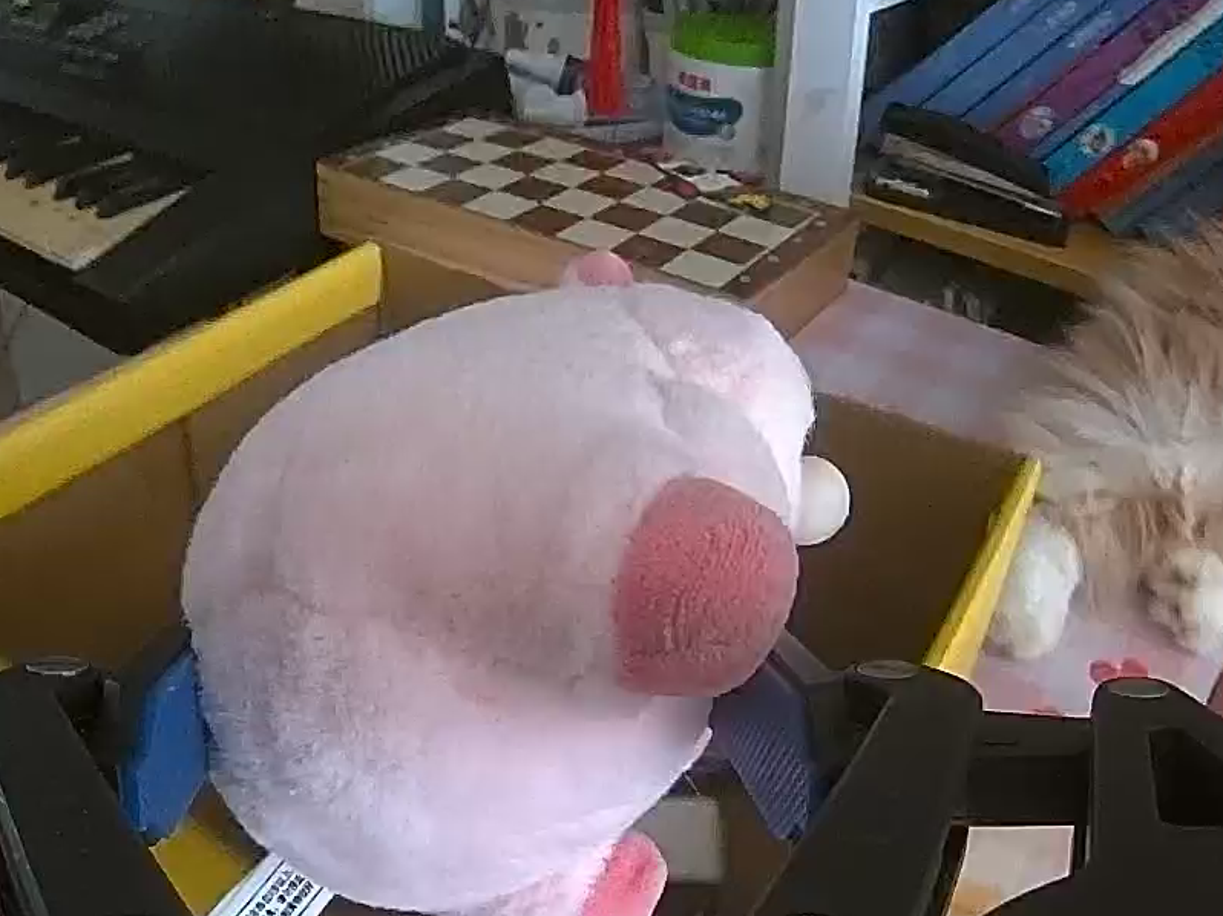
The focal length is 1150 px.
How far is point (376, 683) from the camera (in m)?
0.10
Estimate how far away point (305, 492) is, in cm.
11.1
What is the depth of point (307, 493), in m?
0.11
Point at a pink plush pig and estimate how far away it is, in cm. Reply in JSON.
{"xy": [480, 572], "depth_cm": 10.2}
